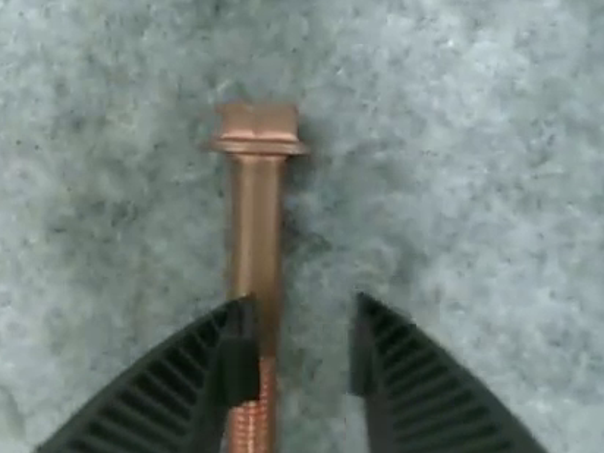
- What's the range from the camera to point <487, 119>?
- 13 centimeters
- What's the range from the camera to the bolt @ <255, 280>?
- 13 centimeters
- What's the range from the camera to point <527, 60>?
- 13 centimeters
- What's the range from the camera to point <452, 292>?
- 13 centimeters
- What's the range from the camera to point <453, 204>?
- 13 centimeters
